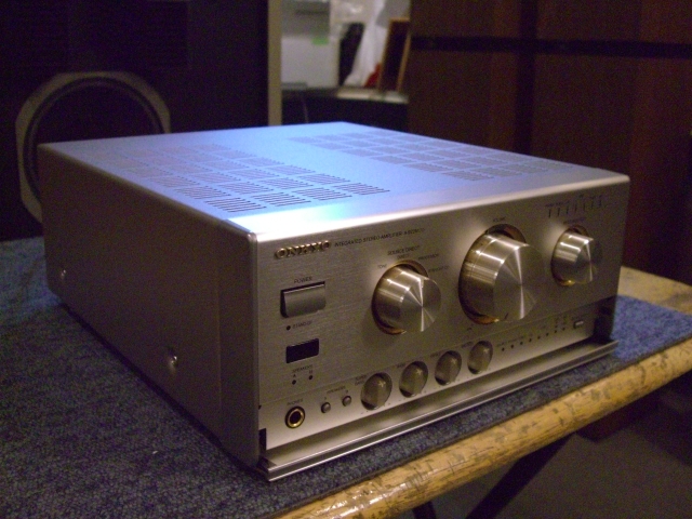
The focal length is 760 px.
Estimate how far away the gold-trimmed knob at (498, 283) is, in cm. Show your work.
Endpoints: (495, 232), (495, 323)
Real size ~ 4.9 cm
Size in pixels = 323 - 232 = 91 px
Distance = focal length * real size / size in pixels = 760 * 4.9 / 91 = 40.9 cm
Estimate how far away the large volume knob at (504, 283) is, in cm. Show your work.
Endpoints: (496, 232), (496, 323)
Real size ~ 4.9 cm
Size in pixels = 323 - 232 = 91 px
Distance = focal length * real size / size in pixels = 760 * 4.9 / 91 = 40.9 cm
